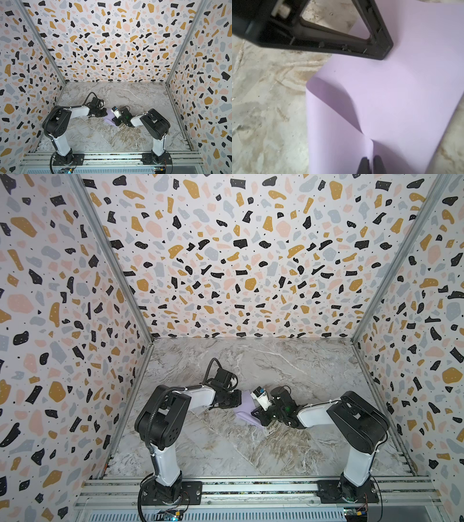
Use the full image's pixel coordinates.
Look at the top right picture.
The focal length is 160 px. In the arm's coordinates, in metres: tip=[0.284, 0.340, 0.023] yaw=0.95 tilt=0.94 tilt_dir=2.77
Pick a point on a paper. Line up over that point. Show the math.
Paper: at (406, 79)
Where the gripper would land: (372, 164)
Gap right in the picture ≈ 0.025 m
Gap up in the picture ≈ 0.048 m
Picture right, in the arm's axes = (cos(yaw), sin(yaw)) = (cos(0.95), sin(0.95)) = (0.582, 0.813)
Picture up, in the arm's axes = (-sin(yaw), cos(yaw)) = (-0.813, 0.582)
Move = gap right * picture right + gap up * picture up = 0.025 * (0.582, 0.813) + 0.048 * (-0.813, 0.582) = (-0.024, 0.048) m
New position = tip + move = (0.284, 0.340) + (-0.024, 0.048) = (0.260, 0.388) m
Length of the move = sqrt((-0.024)^2 + 0.048^2) = 0.054 m
Lined up to begin with (within 0.02 m)? 0.054 >= 0.02, so no
